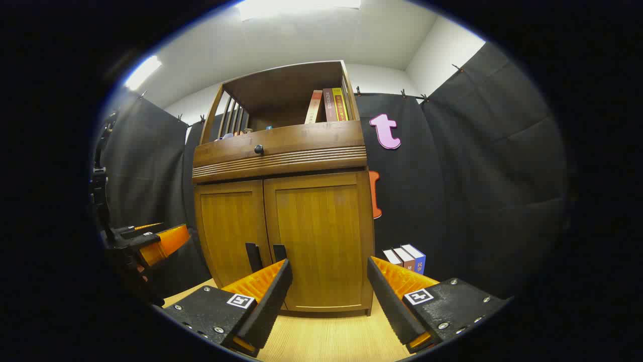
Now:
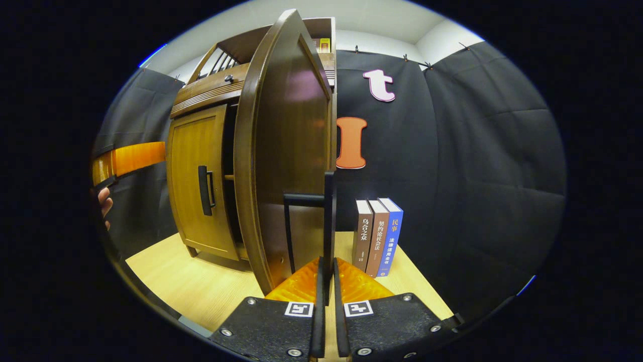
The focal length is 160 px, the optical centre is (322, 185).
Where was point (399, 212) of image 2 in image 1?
[422, 257]
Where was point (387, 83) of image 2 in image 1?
[391, 128]
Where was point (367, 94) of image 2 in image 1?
[376, 144]
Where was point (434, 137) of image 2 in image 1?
[439, 175]
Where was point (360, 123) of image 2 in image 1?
[373, 176]
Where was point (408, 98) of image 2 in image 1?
[412, 140]
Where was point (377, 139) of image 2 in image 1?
[389, 189]
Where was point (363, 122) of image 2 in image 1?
[376, 175]
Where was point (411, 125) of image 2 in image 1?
[418, 169]
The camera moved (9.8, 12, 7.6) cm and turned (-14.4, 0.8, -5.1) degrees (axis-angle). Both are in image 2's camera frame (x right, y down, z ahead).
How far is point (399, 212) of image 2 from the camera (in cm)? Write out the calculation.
Same point in image 1: (422, 257)
Lens distortion: too large to triangulate
Estimated depth ≈ 40.3 cm
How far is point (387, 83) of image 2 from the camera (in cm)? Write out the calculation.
Same point in image 1: (391, 128)
Lens distortion: too large to triangulate
Estimated depth ≈ 76.0 cm
